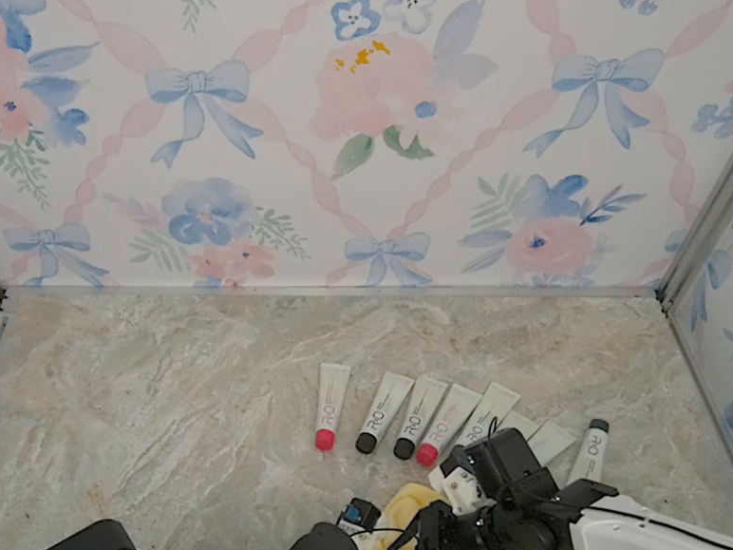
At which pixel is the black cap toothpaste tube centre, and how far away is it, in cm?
(426, 393), 108.5 cm
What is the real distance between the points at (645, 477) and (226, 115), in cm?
78.8
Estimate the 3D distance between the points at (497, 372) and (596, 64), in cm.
46.1
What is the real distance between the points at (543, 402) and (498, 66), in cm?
49.2
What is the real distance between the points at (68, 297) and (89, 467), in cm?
35.2
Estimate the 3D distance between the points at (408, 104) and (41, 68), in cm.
50.7
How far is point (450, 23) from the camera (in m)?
0.92
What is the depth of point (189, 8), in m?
0.90
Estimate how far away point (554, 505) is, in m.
0.66
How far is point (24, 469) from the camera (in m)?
1.01
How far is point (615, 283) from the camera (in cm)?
126.3
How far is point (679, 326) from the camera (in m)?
1.25
